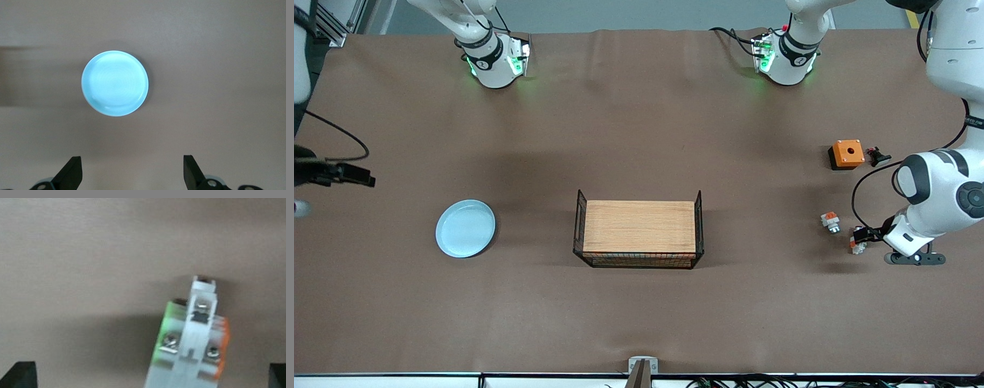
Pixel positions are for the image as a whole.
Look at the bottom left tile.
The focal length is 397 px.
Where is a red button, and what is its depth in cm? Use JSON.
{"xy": [184, 370], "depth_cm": 17.0}
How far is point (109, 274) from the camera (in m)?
0.203
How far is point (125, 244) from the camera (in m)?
0.200
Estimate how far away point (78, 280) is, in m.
0.204
